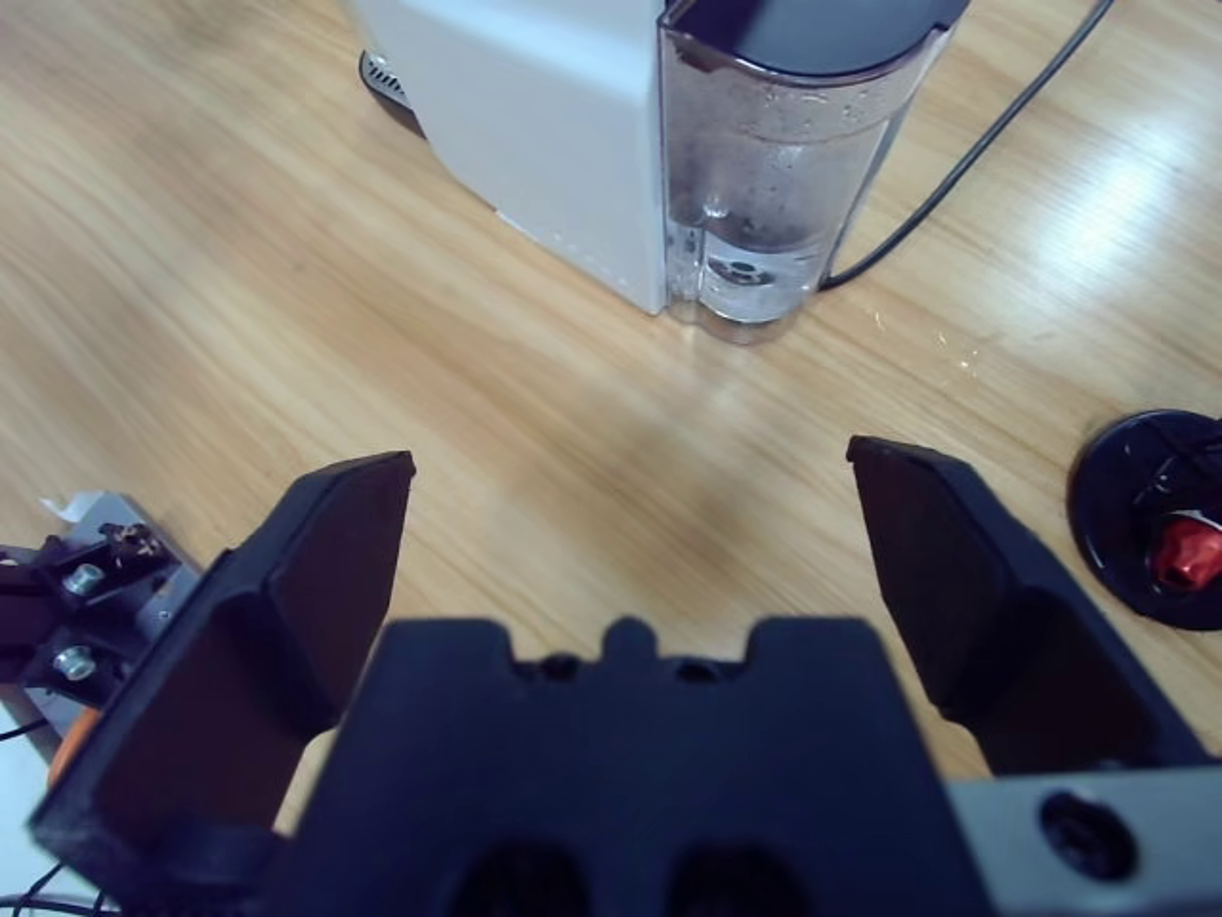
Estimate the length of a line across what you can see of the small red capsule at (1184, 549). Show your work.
True size ≈ 3.1 cm
Endpoints: (1184, 518), (1184, 589)
Apparent size = 589 - 518 = 71 px
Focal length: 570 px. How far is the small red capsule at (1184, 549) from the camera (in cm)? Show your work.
Distance = focal length · true size / apparent size = 570 · 3.1 / 71 = 24.9 cm
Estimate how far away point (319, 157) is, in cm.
37.6
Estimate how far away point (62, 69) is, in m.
0.423
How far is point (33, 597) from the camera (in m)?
0.259
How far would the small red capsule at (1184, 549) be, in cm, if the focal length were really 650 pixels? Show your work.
Distance = focal length · true size / apparent size = 650 · 3.1 / 71 = 28.4 cm
